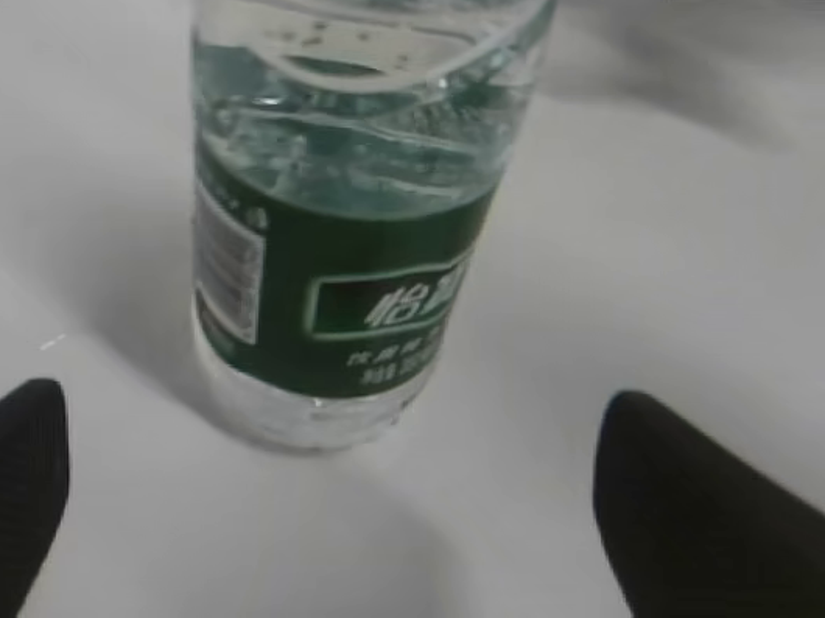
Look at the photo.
> If the end effector should aim straight at the bottle near (358, 181), what in-plane move is needed?
(a) 3 mm to the right, 34 mm down
(b) 3 mm to the right, 34 mm up
(b) 3 mm to the right, 34 mm up
> How far forward, along the gripper's axis, is the bottle near (358, 181) from the tips of the jaws? No need to be exact.
18 mm.
